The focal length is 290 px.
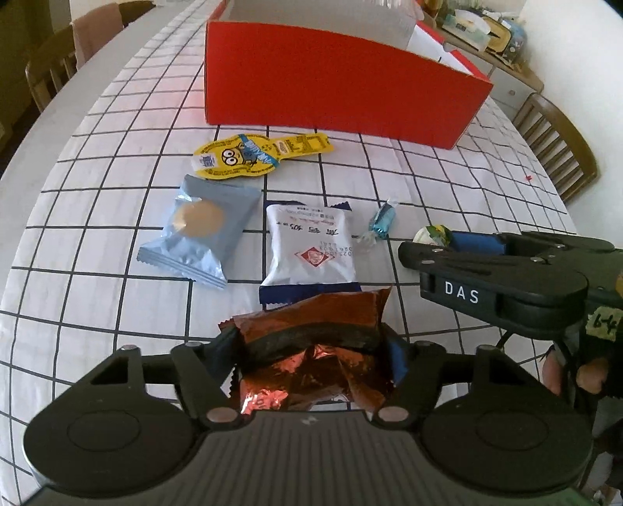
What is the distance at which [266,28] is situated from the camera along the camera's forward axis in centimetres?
16.1

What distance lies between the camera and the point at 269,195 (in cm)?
21.6

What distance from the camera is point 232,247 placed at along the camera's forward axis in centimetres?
18.2

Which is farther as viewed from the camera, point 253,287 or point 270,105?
point 270,105

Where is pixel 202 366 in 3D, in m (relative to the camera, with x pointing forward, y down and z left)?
(0.081, 0.033, 0.032)

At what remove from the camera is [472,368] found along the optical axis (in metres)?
0.078

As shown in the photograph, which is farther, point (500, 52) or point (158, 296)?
point (500, 52)

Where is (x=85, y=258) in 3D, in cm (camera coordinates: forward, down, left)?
(16.1, -0.1, 15.6)

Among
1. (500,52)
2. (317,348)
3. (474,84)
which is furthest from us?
(500,52)

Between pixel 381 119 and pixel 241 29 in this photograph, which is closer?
pixel 241 29

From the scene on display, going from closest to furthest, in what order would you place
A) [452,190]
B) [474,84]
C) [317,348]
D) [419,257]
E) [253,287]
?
1. [317,348]
2. [419,257]
3. [253,287]
4. [474,84]
5. [452,190]

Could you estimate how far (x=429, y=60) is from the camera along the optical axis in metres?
0.188

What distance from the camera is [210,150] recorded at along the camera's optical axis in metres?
0.214

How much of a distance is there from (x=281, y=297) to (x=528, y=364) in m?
0.221

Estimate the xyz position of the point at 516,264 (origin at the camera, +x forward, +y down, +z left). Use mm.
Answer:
(115, 2, -101)

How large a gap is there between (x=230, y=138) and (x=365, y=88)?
0.412 feet

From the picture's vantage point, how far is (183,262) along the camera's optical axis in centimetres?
16.3

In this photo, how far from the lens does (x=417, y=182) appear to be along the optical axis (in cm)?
25.9

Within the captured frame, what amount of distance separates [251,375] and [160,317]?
3.14 inches

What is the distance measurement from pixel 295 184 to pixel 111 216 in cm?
14.6

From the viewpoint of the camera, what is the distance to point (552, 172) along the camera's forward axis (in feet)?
2.529

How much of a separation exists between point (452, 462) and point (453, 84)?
28.5 centimetres

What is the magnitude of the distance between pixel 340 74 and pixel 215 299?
0.652 feet
